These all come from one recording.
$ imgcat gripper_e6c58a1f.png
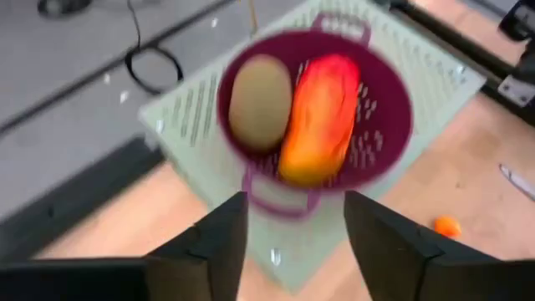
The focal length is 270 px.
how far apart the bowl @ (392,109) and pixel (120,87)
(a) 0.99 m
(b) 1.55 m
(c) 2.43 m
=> (b) 1.55 m
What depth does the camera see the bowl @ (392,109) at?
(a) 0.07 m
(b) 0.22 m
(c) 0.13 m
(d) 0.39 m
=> (b) 0.22 m
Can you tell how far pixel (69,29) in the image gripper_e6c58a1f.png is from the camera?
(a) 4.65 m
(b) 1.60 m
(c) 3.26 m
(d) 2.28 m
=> (b) 1.60 m
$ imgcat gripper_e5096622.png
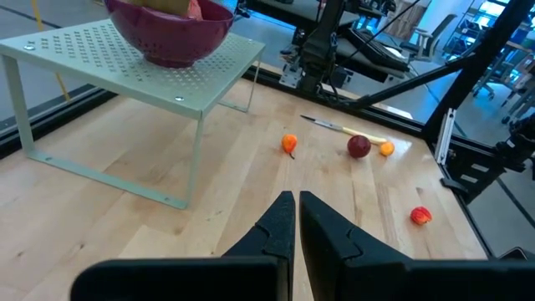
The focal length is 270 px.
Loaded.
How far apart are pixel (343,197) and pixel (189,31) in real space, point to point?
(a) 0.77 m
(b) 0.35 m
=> (b) 0.35 m
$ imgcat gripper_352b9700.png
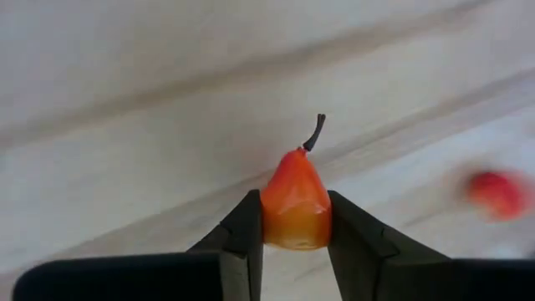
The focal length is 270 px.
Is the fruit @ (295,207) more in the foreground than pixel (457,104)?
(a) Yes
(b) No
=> (a) Yes
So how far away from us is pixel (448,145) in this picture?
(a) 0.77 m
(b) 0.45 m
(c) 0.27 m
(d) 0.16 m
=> (d) 0.16 m
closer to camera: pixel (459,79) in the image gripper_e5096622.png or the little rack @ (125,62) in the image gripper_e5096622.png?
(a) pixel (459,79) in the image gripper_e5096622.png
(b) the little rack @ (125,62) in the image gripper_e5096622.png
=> (b) the little rack @ (125,62) in the image gripper_e5096622.png
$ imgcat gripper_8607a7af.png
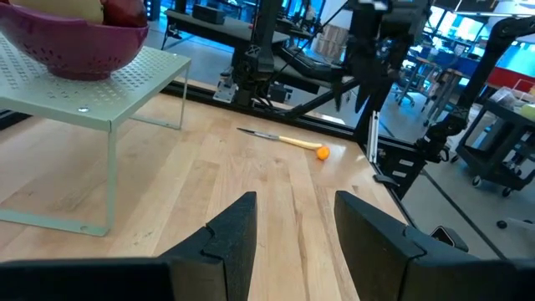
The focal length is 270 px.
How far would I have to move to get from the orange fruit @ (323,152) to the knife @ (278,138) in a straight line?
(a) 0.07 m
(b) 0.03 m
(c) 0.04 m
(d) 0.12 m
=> (d) 0.12 m
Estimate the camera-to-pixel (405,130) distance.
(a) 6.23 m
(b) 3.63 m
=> (b) 3.63 m
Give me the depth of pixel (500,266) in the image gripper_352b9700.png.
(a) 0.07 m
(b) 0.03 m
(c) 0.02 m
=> (b) 0.03 m
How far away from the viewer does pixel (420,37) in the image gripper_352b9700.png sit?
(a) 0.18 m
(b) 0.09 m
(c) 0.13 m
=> (c) 0.13 m
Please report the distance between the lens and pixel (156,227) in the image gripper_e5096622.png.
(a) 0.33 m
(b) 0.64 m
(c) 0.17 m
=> (a) 0.33 m
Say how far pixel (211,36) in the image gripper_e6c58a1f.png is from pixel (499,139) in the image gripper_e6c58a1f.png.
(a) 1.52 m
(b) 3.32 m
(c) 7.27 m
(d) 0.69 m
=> (a) 1.52 m
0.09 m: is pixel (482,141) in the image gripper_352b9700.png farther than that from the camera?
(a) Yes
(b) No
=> (a) Yes
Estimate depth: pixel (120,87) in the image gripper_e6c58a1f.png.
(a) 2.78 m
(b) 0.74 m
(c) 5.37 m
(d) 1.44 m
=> (d) 1.44 m
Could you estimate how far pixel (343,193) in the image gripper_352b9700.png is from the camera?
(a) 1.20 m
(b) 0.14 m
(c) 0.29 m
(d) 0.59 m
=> (b) 0.14 m
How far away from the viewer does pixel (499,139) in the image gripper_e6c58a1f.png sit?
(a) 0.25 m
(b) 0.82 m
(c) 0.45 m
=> (c) 0.45 m
